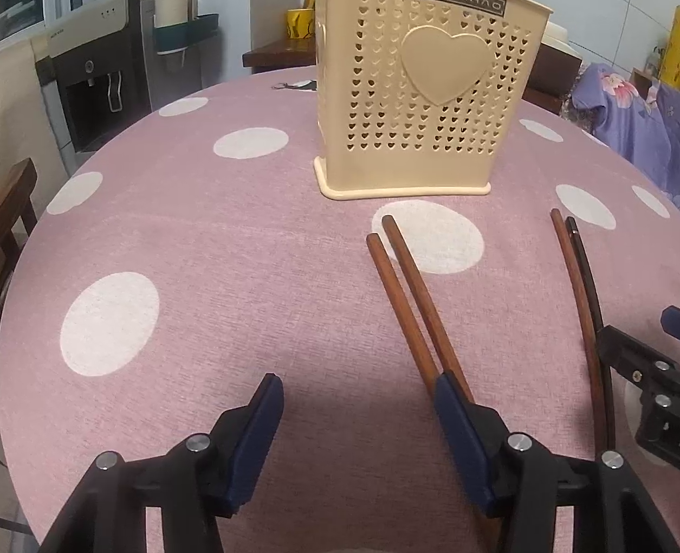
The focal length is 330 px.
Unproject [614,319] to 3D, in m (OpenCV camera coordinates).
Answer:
(0.176, 0.025, 0.158)

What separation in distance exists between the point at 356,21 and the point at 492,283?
0.531ft

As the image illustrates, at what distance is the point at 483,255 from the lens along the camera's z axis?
190mm

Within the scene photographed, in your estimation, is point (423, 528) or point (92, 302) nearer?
point (423, 528)

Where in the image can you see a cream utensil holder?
(427, 87)

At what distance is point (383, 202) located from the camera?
0.725 ft

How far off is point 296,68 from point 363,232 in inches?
18.41

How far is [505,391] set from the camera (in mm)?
130

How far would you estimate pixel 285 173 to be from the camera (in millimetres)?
244

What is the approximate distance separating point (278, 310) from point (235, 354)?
0.100 ft

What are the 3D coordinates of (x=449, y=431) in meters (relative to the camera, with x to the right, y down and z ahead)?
(0.035, 0.049, 0.093)

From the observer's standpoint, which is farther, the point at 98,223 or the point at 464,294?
the point at 98,223

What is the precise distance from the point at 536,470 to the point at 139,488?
98 millimetres

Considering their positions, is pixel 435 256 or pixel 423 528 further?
pixel 435 256

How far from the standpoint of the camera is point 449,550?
3.35 inches

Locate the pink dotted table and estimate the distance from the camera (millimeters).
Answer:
[197, 265], 177 millimeters

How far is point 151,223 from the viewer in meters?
0.204

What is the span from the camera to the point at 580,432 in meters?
0.112

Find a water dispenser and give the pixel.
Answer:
[99,65]

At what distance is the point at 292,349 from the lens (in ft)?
0.474
